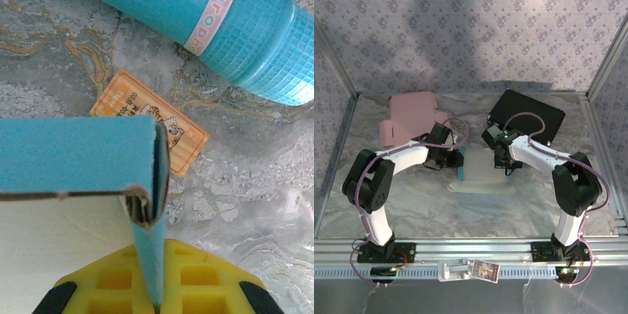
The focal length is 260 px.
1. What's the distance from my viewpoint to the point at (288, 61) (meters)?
0.114 m.
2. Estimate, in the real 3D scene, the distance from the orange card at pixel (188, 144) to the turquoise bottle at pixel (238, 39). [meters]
0.056 m.
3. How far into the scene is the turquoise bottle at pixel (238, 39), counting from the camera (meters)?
0.112 m.
